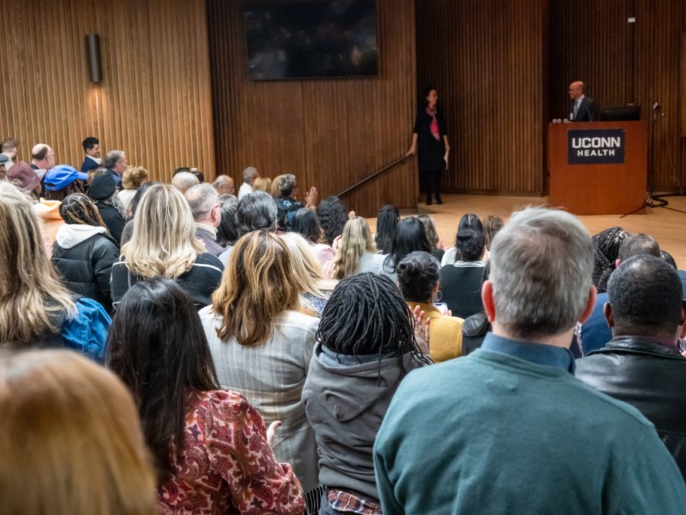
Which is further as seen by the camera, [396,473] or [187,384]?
[187,384]

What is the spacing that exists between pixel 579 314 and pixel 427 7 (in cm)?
1228

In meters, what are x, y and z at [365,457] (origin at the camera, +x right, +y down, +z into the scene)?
(0.06, 0.54, 2.39)

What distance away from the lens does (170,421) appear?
1.91 m

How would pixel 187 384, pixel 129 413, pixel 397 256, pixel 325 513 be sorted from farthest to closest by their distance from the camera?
pixel 397 256 → pixel 325 513 → pixel 187 384 → pixel 129 413

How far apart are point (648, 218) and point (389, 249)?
575 cm

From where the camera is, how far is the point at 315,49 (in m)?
11.3

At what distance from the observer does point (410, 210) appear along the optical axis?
1160 centimetres

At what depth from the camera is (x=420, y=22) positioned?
13.4m

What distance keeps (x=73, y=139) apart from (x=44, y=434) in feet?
34.7

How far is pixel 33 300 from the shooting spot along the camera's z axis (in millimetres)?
2559

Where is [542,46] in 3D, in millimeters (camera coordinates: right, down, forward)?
(2747, -2903, 12184)

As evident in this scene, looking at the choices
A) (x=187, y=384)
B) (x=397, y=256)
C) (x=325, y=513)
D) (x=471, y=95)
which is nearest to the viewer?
(x=187, y=384)

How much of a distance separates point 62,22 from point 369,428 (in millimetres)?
9566

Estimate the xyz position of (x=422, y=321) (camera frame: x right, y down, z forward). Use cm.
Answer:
(30, 24, 336)

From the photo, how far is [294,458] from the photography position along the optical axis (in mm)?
2819

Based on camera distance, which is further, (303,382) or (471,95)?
(471,95)

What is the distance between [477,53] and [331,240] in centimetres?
729

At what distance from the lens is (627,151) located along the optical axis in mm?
10285

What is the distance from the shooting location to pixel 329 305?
2.49 meters

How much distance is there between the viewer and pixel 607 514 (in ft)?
4.71

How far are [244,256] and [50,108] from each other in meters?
8.70
